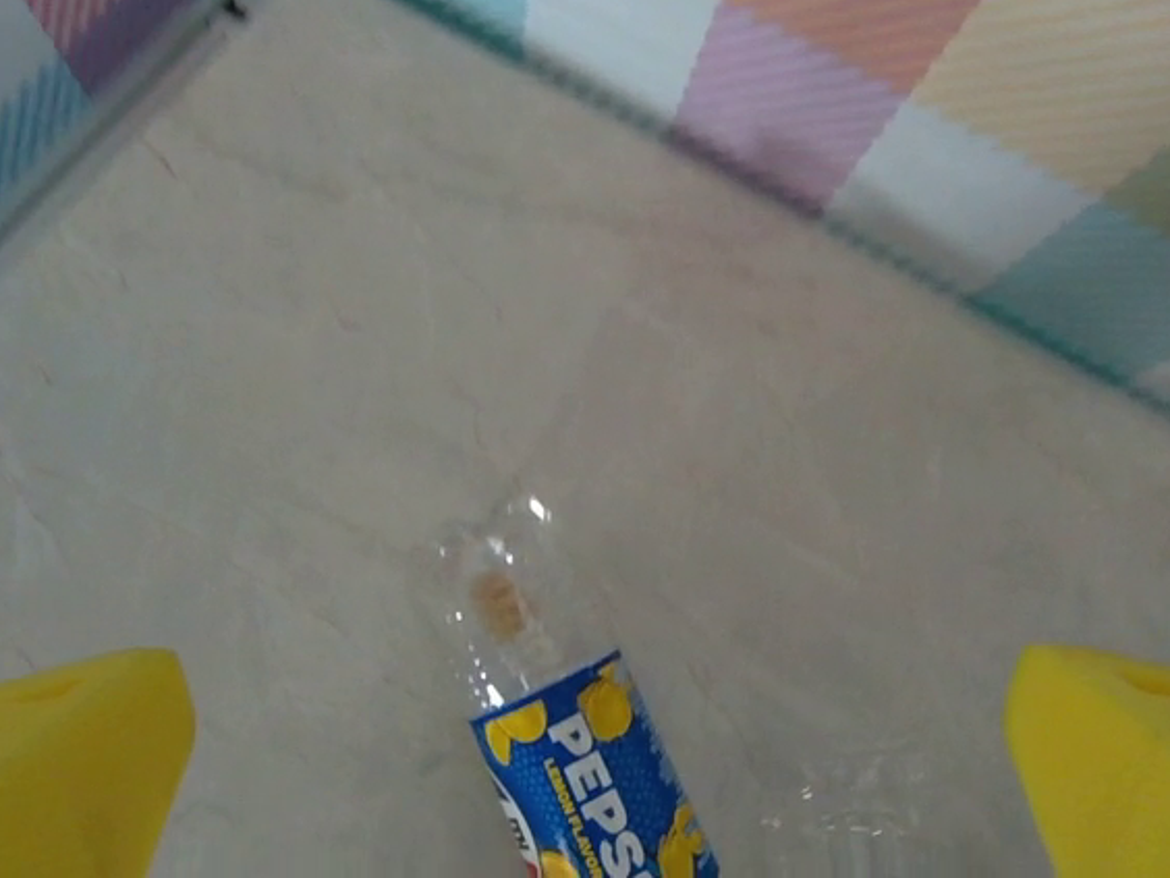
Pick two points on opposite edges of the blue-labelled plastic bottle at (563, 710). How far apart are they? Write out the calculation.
Actual size ≈ 5.4 cm
Edges: (481, 749), (632, 679)
Apparent size = √((632 - 481)² + (749 - 679)²) = 166 px
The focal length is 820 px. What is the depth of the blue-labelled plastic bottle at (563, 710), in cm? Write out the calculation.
Distance = focal length · actual size / apparent size = 820 · 5.4 / 166 = 26.7 cm
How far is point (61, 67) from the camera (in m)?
0.39
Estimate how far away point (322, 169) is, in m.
0.37
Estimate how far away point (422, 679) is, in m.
0.30
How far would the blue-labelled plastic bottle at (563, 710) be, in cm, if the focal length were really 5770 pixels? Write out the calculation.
Distance = focal length · actual size / apparent size = 5770 · 5.4 / 166 = 187.7 cm
